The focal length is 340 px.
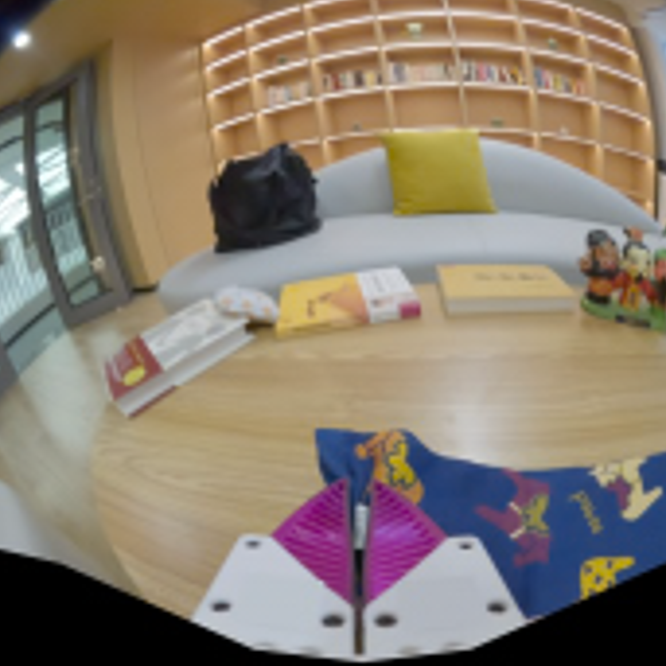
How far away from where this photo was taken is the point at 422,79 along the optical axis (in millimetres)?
2100

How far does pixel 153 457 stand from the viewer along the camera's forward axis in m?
0.308

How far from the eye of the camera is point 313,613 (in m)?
0.061

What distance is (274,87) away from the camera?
240.2cm

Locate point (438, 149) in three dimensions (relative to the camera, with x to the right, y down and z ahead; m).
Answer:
(0.392, -0.724, 1.149)

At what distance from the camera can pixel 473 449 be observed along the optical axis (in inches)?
10.20

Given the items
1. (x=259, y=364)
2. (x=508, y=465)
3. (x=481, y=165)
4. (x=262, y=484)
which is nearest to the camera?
(x=508, y=465)

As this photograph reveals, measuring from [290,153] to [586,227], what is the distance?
3.705 ft

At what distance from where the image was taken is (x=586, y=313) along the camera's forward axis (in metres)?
0.407

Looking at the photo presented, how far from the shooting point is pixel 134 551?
0.683 ft

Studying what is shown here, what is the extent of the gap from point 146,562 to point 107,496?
0.103m

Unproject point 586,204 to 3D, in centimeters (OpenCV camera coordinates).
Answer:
(107.9, -58.8, 109.5)

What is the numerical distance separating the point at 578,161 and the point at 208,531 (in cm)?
326.2

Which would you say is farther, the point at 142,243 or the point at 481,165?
the point at 142,243

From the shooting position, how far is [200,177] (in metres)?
2.545

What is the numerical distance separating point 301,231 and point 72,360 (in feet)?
5.539

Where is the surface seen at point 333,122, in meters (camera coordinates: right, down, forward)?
(-0.039, -1.792, 2.499)

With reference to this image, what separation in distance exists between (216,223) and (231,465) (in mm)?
979

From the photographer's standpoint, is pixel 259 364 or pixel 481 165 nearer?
pixel 259 364

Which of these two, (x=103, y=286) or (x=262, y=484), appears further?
(x=103, y=286)

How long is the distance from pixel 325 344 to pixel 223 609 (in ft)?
1.264

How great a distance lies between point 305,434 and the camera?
1.022ft

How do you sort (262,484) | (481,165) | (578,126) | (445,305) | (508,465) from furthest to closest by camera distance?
(578,126)
(481,165)
(445,305)
(262,484)
(508,465)
